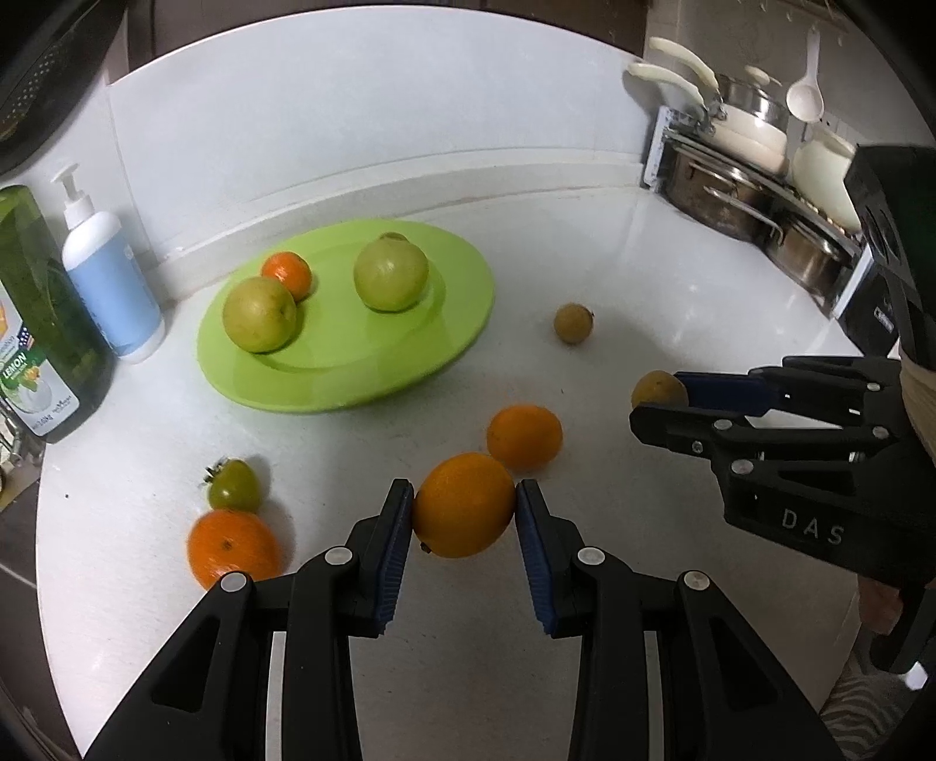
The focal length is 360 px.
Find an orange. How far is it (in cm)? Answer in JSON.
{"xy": [463, 506], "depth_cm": 10.5}
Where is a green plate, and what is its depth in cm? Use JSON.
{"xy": [349, 355], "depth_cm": 21.4}
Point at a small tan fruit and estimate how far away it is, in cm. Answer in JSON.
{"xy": [573, 321], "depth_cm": 21.7}
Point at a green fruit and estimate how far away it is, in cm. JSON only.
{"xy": [391, 268], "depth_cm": 21.1}
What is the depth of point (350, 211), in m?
0.322
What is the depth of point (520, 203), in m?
0.392
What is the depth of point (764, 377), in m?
0.119
